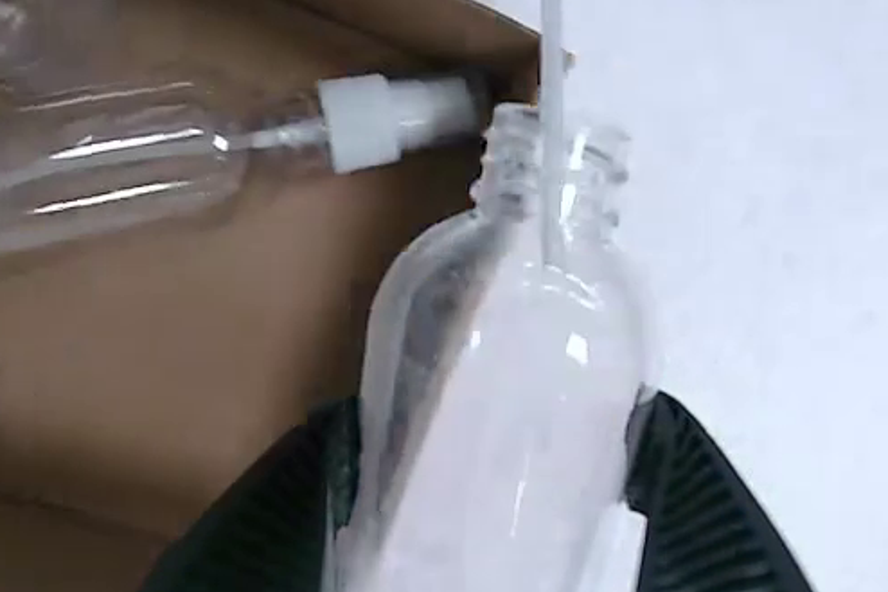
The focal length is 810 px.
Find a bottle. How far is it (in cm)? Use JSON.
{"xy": [20, 195], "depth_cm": 22.1}
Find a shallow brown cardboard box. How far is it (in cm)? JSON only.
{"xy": [160, 355], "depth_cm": 23.0}
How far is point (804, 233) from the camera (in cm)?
25.5
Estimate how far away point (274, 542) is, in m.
0.10
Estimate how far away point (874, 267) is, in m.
0.26
